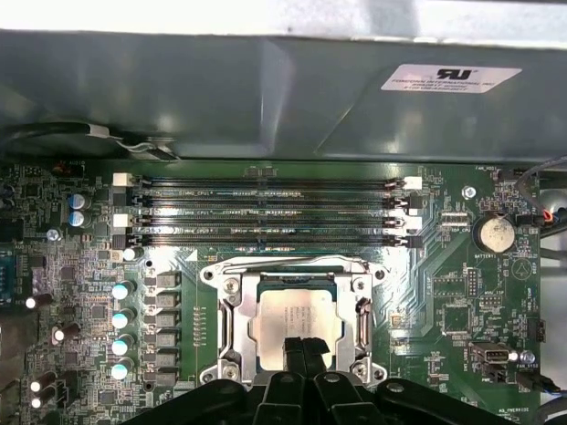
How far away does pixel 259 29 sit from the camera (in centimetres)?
5.1

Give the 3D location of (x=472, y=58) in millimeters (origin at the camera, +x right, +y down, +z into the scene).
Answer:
(43, -35, 81)

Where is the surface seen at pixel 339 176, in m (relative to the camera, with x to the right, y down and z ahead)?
(0.031, -0.020, 0.200)

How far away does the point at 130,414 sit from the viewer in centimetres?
19.1

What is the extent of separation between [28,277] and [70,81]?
0.136 m

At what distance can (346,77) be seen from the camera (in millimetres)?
92

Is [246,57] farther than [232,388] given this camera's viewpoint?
No

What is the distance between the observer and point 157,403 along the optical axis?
0.630ft

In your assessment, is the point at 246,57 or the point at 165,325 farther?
the point at 165,325

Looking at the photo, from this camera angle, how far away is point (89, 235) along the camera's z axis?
191 millimetres

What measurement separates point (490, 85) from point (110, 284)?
190 millimetres

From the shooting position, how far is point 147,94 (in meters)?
0.112

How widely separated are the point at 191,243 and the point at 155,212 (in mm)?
25

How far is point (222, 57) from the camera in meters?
0.086

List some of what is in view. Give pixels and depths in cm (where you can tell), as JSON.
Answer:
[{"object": "silver cpu cover", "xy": [237, 322], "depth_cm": 19.0}, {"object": "coin battery", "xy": [494, 233], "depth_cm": 20.1}, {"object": "grey case wall", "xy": [265, 94], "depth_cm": 10.8}, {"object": "thin wire lever", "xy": [282, 263]}]

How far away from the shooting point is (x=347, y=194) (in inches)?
7.88

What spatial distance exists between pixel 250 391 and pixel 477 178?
17.3cm

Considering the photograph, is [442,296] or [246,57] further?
[442,296]
